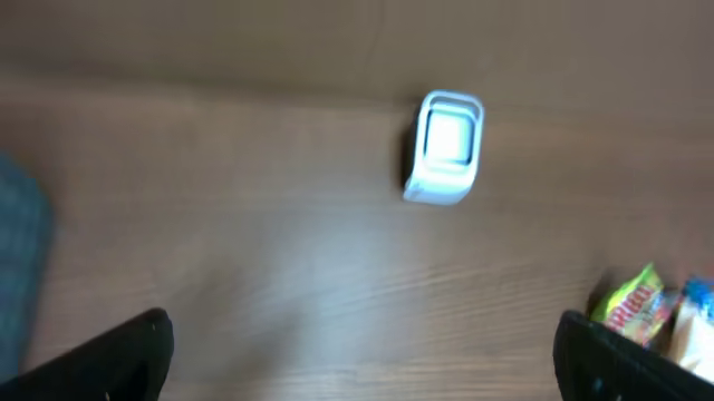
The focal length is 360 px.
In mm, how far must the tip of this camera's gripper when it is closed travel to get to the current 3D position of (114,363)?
53

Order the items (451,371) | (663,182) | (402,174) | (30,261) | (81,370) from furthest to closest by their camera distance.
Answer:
1. (663,182)
2. (402,174)
3. (451,371)
4. (30,261)
5. (81,370)

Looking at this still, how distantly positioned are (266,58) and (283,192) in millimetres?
178

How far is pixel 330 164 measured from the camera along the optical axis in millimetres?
531

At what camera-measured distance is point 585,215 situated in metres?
0.604

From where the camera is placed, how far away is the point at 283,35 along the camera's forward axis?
0.437 m

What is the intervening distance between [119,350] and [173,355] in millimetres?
399

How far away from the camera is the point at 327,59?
0.480 metres

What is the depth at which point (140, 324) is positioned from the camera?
3.25 inches

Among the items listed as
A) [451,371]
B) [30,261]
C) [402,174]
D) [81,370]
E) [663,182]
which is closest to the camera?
[81,370]

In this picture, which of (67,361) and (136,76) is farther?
(136,76)

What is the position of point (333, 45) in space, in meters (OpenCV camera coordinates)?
(-0.032, -0.198, 0.456)

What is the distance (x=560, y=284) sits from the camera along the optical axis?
1.807 feet

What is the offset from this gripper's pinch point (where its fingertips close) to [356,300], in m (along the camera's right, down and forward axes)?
(-0.001, 0.095, 0.380)

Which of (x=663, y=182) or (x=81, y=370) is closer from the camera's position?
(x=81, y=370)

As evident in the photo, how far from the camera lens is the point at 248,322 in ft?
1.438

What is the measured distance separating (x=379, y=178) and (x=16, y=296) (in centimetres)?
42.7

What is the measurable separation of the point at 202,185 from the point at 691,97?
787 millimetres

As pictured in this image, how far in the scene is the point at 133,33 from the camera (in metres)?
0.423

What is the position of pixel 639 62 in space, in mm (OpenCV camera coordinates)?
(401, -198, 510)

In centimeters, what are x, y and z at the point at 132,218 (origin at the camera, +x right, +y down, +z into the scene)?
(-28.0, 2.1, 44.7)

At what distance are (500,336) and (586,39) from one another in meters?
0.411

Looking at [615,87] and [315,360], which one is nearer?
[315,360]

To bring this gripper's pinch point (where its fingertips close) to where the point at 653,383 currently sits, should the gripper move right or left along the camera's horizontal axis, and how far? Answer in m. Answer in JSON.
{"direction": "right", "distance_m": 0.050}

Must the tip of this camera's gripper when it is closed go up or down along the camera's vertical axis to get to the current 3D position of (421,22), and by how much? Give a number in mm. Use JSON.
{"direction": "up", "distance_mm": 246}

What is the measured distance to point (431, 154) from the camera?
19.22 inches

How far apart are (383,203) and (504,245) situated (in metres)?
0.199
